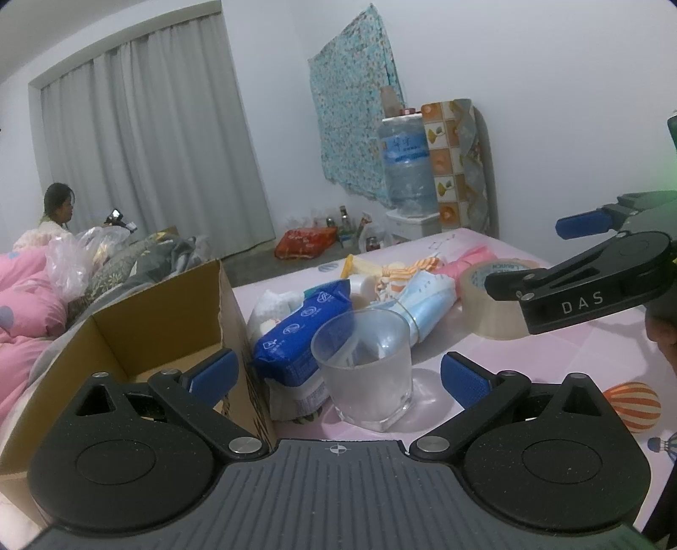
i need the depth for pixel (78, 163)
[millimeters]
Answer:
The range from the camera to pixel (78, 163) is 2011 mm.
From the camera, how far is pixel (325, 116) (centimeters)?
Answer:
From the lens, pixel (325, 116) is about 222.8 cm away.
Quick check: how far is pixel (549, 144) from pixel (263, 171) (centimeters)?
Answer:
The actual distance between pixel (549, 144) and pixel (263, 171) is close to 226.3 cm.
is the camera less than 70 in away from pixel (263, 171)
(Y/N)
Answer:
N
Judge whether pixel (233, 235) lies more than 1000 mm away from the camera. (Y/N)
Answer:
Y
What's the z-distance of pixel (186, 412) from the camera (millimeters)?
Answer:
The distance from the camera to pixel (186, 412) is 69 mm.
